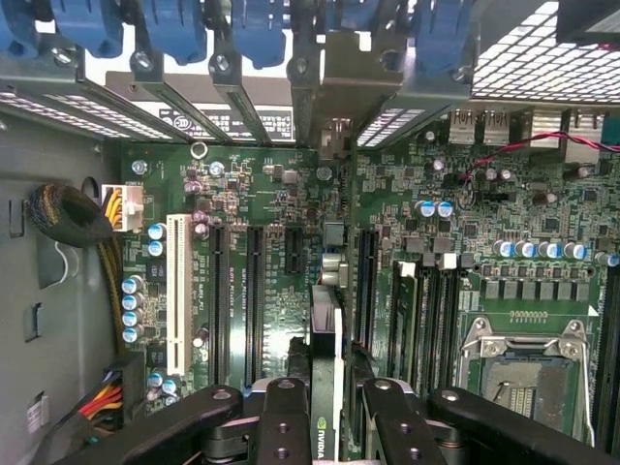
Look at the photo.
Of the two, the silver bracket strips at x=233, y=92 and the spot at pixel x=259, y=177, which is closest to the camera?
The silver bracket strips at x=233, y=92.
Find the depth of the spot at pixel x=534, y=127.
18.0 cm.
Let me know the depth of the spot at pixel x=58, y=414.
17.0 cm.
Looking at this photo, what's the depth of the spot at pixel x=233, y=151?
20.6 cm.
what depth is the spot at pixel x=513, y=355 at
21.8 cm.
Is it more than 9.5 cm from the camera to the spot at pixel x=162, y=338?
Yes.
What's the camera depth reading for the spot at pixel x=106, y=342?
20.6 cm.
